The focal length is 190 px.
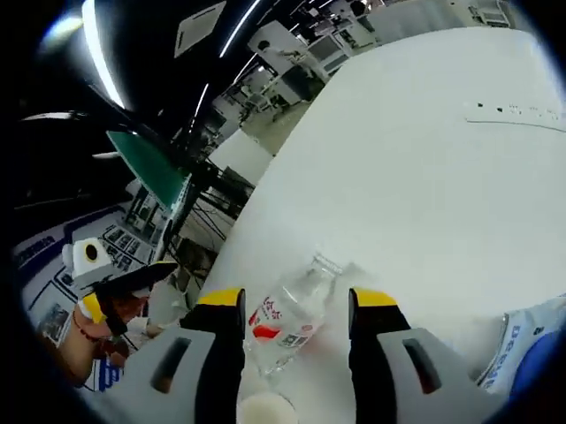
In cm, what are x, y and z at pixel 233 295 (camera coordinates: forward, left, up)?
(9.3, 3.4, -5.1)

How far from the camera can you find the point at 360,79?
41.1 centimetres

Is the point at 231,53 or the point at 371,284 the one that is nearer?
the point at 371,284

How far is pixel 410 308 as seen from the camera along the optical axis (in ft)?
0.367

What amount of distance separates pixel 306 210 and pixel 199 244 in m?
1.651

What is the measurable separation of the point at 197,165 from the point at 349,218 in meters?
0.438

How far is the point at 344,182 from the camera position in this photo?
0.831 feet

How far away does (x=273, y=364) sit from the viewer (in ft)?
0.435

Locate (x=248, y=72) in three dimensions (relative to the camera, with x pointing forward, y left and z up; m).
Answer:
(4.027, 1.202, 3.635)

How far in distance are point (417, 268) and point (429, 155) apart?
0.428 feet

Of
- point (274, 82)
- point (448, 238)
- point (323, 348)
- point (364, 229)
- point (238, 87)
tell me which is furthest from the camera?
point (238, 87)

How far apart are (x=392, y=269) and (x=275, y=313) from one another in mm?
110

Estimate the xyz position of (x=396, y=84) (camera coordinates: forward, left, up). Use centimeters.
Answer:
(28.2, -21.6, 25.4)

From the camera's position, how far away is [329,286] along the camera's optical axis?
0.504 ft

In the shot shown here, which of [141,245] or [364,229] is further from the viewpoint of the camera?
[141,245]

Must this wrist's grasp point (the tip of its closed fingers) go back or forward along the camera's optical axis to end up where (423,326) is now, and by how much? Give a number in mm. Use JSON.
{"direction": "back", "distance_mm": 33}

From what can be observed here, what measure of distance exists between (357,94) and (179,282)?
6.764ft

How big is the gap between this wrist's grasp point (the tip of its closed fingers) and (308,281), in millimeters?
27

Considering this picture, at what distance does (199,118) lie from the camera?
4308mm

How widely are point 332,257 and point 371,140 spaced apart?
0.603 ft

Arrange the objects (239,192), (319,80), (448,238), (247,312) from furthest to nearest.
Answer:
(319,80) → (239,192) → (247,312) → (448,238)

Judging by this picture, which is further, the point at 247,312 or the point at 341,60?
the point at 341,60

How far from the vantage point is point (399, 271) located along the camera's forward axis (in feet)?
0.454

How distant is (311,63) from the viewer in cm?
222.1

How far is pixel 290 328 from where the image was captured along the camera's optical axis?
13.2 centimetres

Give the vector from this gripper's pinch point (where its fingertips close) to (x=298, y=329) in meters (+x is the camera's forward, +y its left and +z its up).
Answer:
(0.007, 0.007, -0.050)

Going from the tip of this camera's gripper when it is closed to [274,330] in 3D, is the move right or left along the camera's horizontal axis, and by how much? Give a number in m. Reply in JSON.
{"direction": "left", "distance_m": 0.027}
